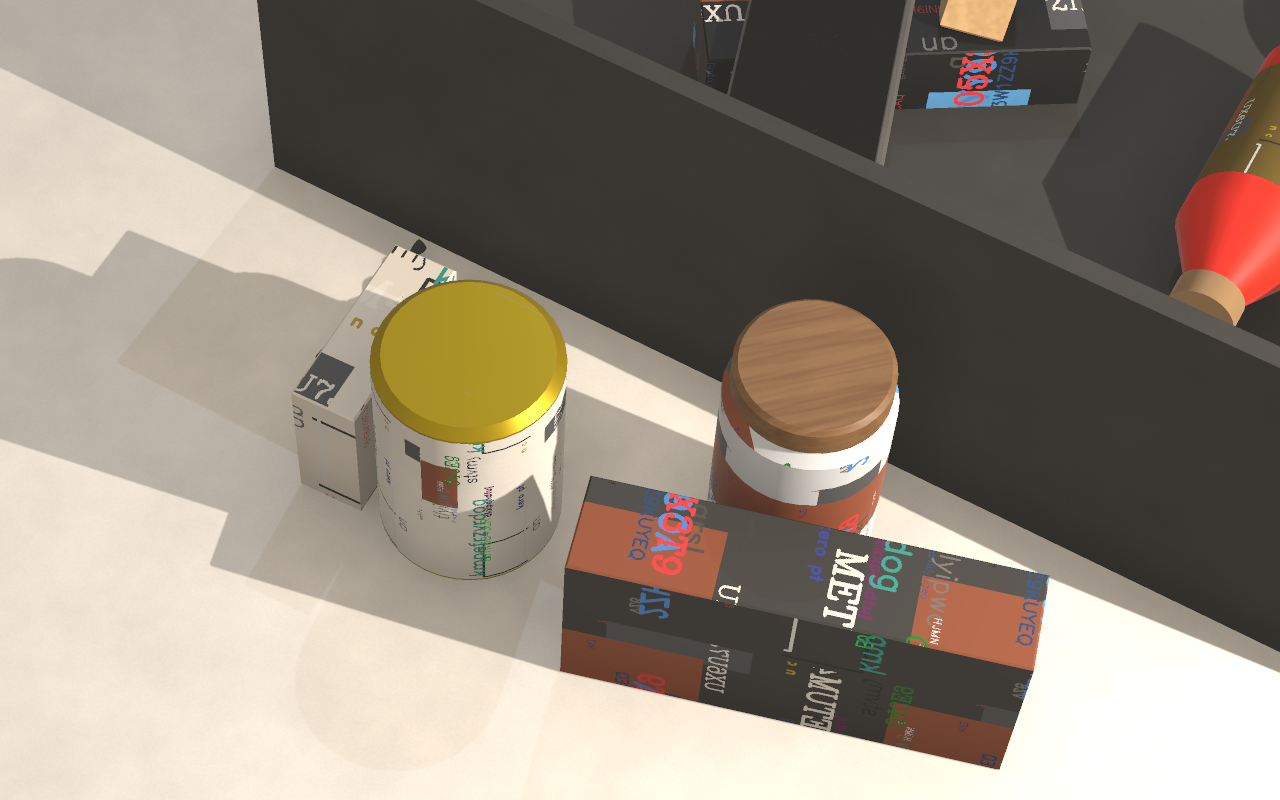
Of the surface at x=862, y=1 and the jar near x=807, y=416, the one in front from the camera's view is the jar near x=807, y=416.
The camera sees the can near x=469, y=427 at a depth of 101.3 centimetres.
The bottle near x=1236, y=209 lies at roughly 115.1 centimetres from the camera.
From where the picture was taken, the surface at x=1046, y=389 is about 104.9 centimetres away.
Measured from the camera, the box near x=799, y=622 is 100.8 centimetres away.
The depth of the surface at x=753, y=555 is 101.9 centimetres.
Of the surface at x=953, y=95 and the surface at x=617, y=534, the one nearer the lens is the surface at x=617, y=534.
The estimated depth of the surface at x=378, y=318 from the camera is 108.9 centimetres.
